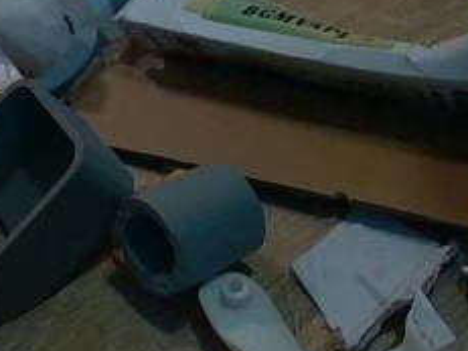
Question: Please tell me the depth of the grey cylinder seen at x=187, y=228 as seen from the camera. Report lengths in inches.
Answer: 8.3in

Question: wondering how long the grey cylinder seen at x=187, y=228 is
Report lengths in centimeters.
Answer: 4.1cm

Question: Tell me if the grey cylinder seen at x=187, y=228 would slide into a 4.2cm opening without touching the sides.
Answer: yes

